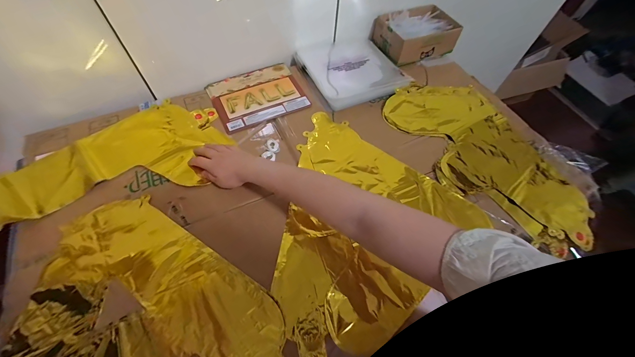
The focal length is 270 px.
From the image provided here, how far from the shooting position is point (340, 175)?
0.520m

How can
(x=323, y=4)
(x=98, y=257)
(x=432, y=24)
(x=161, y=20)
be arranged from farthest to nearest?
(x=432, y=24)
(x=323, y=4)
(x=161, y=20)
(x=98, y=257)

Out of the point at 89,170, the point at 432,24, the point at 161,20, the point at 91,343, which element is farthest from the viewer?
the point at 432,24

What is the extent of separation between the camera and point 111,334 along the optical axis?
14.77 inches

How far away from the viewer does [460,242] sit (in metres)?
0.271

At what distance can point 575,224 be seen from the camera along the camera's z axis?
539mm

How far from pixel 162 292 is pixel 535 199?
2.344 feet

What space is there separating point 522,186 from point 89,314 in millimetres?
796

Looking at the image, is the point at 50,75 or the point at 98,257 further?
the point at 50,75

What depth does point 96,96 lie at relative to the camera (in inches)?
22.63

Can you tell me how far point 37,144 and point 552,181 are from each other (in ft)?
3.439

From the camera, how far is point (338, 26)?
2.290 feet

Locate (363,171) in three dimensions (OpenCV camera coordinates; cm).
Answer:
(9.2, -1.4, 53.7)

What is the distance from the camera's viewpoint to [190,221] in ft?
1.504

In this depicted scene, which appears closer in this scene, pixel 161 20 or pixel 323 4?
pixel 161 20

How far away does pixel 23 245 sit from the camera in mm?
434

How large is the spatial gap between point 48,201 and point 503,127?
3.091ft

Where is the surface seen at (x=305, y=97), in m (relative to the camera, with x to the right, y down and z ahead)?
(-0.029, -0.186, 0.624)

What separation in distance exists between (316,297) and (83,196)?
441 millimetres

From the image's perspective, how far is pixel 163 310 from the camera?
15.40 inches

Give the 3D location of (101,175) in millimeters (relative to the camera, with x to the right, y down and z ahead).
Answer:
(-397, -6, 498)

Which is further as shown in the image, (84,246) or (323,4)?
(323,4)

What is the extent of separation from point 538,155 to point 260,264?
2.164 feet
